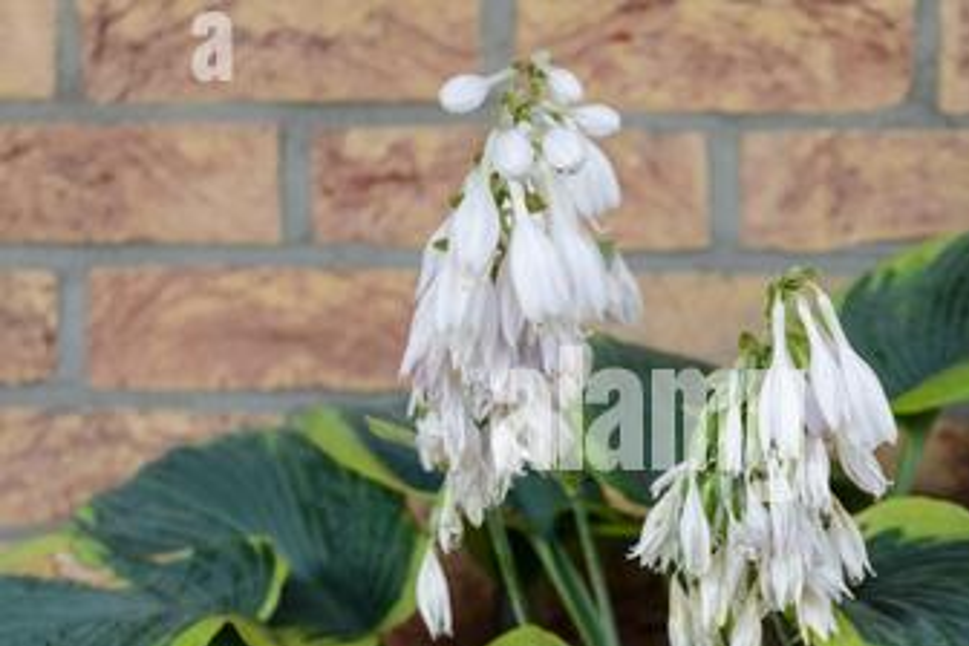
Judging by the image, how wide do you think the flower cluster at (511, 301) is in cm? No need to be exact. 9 centimeters.
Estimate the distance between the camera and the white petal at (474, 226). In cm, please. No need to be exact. 127 centimeters.
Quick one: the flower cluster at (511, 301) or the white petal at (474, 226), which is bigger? The flower cluster.
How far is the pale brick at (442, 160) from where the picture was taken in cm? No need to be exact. 174 centimeters.
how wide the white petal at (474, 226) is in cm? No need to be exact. 2 centimeters.
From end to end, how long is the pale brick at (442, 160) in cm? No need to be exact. 23 centimeters.
